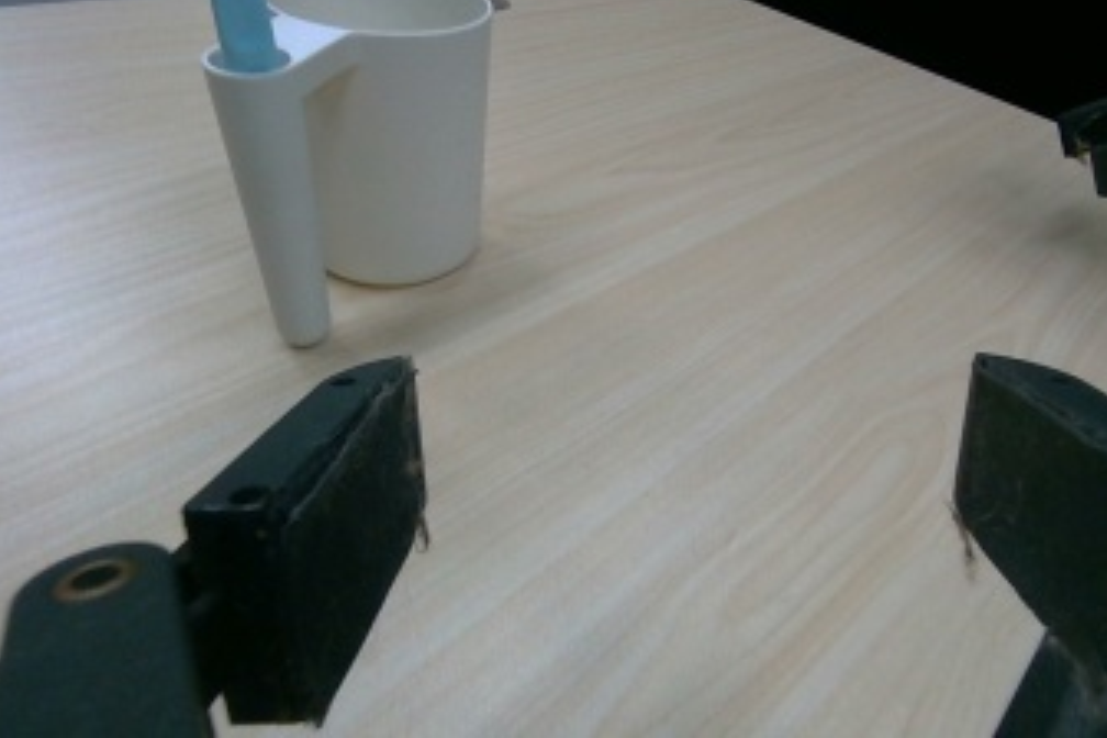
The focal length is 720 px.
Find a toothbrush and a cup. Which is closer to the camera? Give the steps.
Toothbrush: at (238, 8), depth ≈ 16.7 cm
Cup: at (383, 116), depth ≈ 22.5 cm
Compare the depths: 16.7 < 22.5
Closer to the camera: toothbrush
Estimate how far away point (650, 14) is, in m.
0.59
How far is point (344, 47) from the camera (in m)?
0.20
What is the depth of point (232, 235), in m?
0.28
